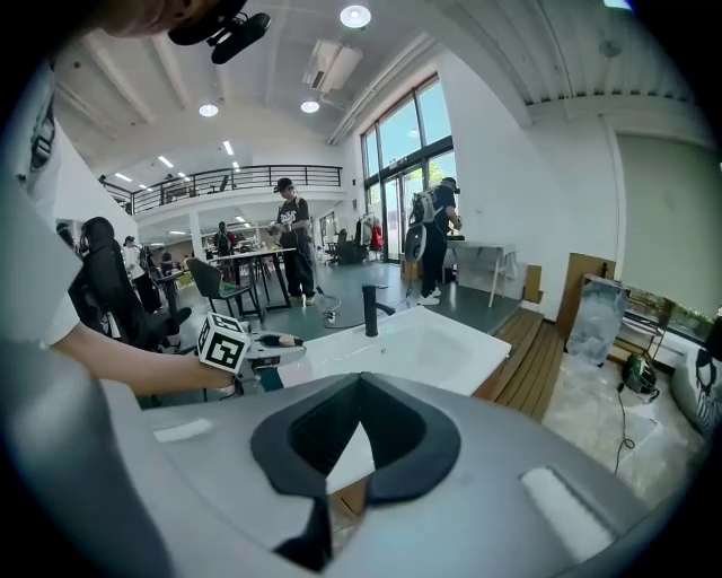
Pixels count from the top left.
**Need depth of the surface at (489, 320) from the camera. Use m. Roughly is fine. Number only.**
1.5

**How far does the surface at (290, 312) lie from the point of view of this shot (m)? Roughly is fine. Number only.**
2.0

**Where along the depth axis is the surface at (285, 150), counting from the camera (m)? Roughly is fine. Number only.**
4.6

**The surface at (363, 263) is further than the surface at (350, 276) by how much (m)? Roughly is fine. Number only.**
1.5

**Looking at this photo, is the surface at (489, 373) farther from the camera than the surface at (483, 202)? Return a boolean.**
false

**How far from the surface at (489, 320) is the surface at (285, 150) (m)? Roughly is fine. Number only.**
7.1

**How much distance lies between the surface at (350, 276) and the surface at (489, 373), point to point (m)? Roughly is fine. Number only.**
3.5

